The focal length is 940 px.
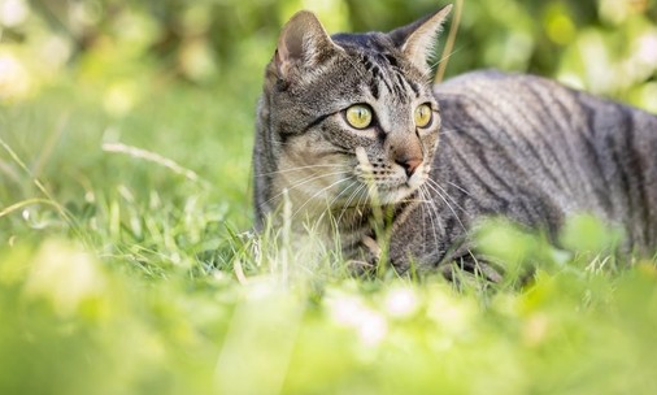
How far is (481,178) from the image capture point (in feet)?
9.05

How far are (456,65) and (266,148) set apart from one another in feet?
8.85

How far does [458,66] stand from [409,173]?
2.85 m

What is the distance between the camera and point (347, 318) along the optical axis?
59.0 inches

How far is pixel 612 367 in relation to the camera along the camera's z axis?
1234 millimetres

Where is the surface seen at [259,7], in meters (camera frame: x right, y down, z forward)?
(-0.40, -1.09, 5.38)

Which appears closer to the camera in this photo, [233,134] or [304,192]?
[304,192]

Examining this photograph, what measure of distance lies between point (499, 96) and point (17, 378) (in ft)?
7.59

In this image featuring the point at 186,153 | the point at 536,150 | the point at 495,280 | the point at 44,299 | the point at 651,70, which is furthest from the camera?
the point at 651,70

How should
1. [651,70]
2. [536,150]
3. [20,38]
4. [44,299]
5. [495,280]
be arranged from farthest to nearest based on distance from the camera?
1. [20,38]
2. [651,70]
3. [536,150]
4. [495,280]
5. [44,299]

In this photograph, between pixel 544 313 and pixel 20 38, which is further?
pixel 20 38

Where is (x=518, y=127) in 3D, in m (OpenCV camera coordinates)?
(0.62, -0.23, 3.08)

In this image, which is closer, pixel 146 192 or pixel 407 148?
pixel 407 148

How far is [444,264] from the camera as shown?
2.35 meters

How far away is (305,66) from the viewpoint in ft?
8.05

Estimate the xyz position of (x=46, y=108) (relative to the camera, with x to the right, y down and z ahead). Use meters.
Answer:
(-1.31, -0.41, 4.38)

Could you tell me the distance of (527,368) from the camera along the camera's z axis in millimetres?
1351

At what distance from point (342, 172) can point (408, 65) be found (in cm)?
41

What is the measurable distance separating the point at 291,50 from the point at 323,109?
0.19 metres

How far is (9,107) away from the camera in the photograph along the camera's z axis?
3.89 metres

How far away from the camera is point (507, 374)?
1266 millimetres

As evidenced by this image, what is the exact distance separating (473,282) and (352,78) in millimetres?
666

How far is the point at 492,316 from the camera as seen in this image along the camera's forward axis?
1.70 metres
